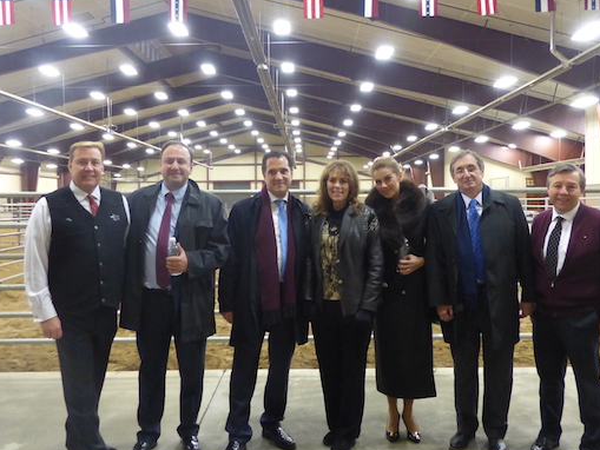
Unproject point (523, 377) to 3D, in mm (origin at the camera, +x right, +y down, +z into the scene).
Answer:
(1742, 1186, 3369)

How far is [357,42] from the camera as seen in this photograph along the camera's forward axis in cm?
1170

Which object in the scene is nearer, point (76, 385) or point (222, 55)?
point (76, 385)

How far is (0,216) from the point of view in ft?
62.4

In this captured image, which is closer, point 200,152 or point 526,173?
point 526,173

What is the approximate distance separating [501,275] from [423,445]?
3.51 ft

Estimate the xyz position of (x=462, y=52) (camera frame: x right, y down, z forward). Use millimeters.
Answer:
(4204, -4463, 11159)

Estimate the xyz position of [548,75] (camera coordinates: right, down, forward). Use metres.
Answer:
(5.37, -3.22, 9.30)

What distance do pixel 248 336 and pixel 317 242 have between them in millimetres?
634

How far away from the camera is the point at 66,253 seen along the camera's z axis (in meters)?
2.17

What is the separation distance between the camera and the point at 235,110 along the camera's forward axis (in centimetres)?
2391

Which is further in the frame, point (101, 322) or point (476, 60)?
point (476, 60)

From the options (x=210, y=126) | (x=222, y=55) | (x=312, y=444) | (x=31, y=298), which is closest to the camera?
(x=31, y=298)

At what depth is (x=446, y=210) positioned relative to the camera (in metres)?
2.40

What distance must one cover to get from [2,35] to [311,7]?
8.75 metres

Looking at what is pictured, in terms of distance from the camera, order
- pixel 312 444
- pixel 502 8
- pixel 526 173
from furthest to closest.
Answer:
pixel 526 173, pixel 502 8, pixel 312 444

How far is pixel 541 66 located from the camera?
32.2 ft

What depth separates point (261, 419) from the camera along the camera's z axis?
2.57 metres

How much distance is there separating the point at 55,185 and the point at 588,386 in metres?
32.2

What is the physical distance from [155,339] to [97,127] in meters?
16.8

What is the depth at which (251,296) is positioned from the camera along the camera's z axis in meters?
2.35

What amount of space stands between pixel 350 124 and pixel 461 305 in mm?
20137

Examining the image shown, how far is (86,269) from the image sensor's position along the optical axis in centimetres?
219
